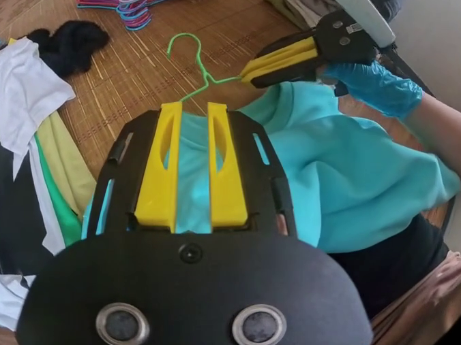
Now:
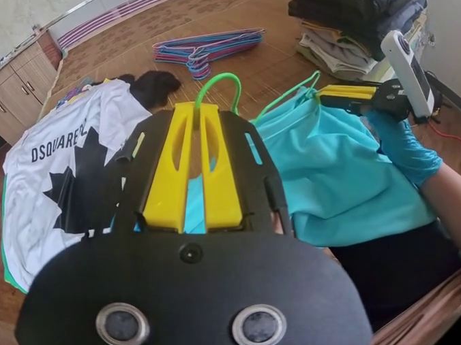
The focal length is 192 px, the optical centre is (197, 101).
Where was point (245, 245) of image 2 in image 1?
on the gripper
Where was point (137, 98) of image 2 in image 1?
[50, 64]
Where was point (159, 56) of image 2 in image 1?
[82, 0]
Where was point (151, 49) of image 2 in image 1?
out of view
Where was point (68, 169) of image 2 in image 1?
out of view
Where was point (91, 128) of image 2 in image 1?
out of view
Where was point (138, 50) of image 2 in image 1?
out of view
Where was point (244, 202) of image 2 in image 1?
on the gripper
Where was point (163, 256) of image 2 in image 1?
on the gripper
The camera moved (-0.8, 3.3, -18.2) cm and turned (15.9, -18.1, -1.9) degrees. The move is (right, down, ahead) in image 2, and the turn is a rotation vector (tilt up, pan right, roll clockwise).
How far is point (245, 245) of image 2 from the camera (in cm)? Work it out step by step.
In image 1: it moves with the camera, so can't triangulate
Estimated depth ≈ 4.7 cm
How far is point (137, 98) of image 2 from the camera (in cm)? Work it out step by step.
In image 1: (50, 64)
Lens distortion: too large to triangulate
Estimated depth ≈ 67.8 cm
